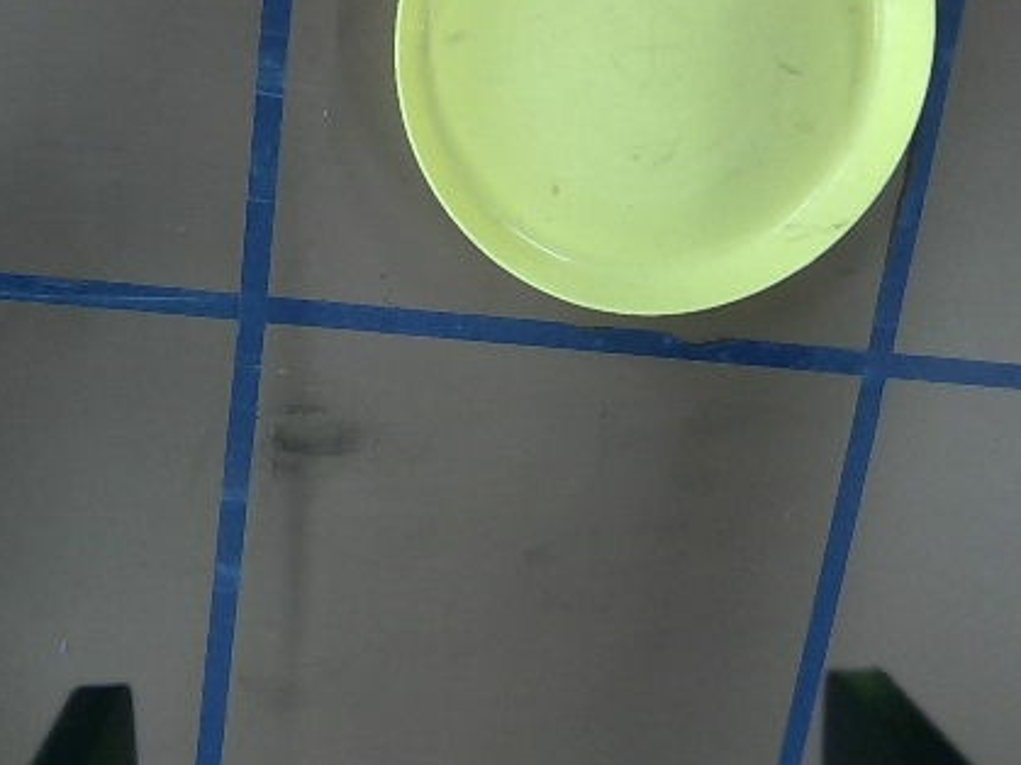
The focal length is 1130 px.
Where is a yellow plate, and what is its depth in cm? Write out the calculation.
Pixel: (664, 15)
Edges: (398, 34), (932, 34)
Size in pixels = 932 - 398 = 534 px
Actual size ≈ 18.4 cm
Distance = focal length * actual size / size in pixels = 1130 * 18.4 / 534 = 38.9 cm
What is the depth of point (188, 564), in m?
0.43
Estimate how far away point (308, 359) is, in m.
0.41
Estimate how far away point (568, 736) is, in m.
0.46
